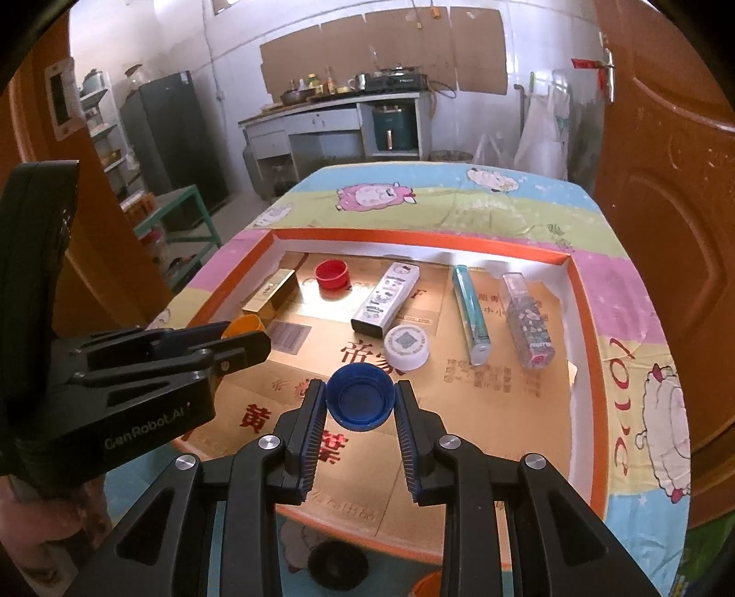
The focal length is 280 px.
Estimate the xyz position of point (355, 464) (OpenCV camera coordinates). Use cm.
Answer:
(-0.4, 8.6, 14.6)

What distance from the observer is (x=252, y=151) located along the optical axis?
165.4cm

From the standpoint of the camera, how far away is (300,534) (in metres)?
0.120

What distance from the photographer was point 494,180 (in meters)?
0.392

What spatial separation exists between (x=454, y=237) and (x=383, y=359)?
124 millimetres

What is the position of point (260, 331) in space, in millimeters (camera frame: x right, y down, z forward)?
(-59, 10, 157)

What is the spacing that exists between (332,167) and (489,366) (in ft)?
1.737

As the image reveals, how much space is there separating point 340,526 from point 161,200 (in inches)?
69.92

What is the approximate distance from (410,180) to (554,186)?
25.9 centimetres

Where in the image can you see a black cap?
[337, 565]

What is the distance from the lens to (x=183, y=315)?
26.3 centimetres

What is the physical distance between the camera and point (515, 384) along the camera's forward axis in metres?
0.161

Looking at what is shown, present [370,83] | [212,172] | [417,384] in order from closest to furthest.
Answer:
[417,384], [370,83], [212,172]

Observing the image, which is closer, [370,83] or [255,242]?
[255,242]

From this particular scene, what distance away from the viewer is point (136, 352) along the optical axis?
127 mm

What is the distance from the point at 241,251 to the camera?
1.090 feet

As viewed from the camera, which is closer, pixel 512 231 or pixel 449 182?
pixel 512 231

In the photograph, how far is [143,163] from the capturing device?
159.2cm

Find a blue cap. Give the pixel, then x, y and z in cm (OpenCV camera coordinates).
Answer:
[361, 403], at (-0.1, 3.9, 12.0)
